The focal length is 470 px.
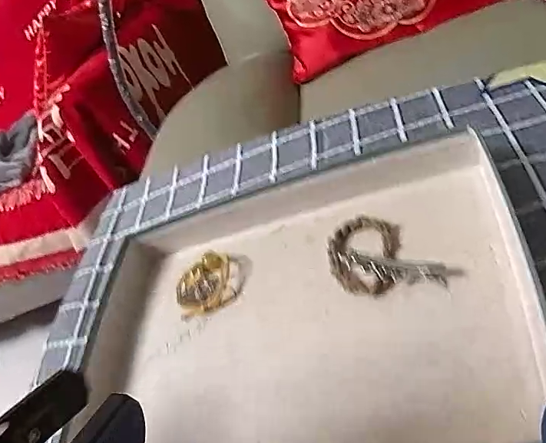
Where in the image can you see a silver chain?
(372, 257)

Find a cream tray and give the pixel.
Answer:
(516, 277)

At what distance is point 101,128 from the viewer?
2.798ft

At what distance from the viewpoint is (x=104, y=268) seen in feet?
1.458

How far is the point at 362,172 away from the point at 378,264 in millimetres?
73

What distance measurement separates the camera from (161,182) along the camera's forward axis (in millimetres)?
501

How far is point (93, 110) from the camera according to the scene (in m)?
0.838

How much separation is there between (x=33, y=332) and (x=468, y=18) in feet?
5.285

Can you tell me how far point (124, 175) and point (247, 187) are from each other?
54.5 centimetres

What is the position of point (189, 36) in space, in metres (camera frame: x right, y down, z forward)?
(-0.246, -0.521, 1.248)

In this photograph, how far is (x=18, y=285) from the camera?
3.992 feet

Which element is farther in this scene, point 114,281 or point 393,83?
point 393,83

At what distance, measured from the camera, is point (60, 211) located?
0.917 meters

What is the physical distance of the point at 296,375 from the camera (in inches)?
9.99

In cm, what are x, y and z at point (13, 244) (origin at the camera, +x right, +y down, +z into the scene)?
(-66.9, 4.3, 108.2)

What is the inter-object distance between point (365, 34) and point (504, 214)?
570 mm

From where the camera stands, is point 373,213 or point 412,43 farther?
point 412,43

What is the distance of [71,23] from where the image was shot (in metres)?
0.951
